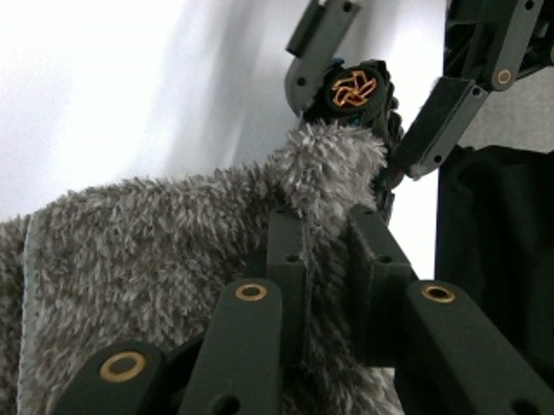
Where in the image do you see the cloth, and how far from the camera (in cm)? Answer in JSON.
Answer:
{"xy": [146, 251], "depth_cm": 9.7}

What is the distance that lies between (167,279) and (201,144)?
87 mm

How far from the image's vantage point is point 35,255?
98 millimetres

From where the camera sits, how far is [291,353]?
74mm

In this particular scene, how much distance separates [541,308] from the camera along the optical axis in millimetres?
268

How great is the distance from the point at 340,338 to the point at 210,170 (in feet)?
0.34

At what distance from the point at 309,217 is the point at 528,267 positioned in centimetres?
26.6

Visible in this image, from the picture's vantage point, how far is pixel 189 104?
6.72 inches

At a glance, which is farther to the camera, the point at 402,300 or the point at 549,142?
the point at 549,142

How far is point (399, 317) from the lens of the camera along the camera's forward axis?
0.07m

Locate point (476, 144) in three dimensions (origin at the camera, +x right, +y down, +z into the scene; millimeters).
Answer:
(674, -213, 1241)

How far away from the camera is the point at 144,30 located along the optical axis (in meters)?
0.17

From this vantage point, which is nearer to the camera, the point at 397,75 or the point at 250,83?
the point at 250,83

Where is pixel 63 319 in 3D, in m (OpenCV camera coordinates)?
(-0.052, 0.027, 0.093)

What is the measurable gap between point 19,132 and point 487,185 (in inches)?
13.33

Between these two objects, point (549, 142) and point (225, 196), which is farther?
point (549, 142)

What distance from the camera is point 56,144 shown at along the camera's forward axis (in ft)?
0.48

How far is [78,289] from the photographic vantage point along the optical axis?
95 mm
